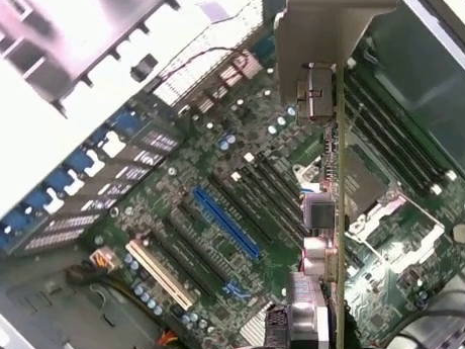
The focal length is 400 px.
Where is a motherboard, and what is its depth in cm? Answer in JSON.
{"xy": [204, 240], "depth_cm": 39.5}
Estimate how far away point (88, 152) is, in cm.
28.0
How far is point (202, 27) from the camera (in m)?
0.243
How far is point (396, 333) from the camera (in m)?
0.398
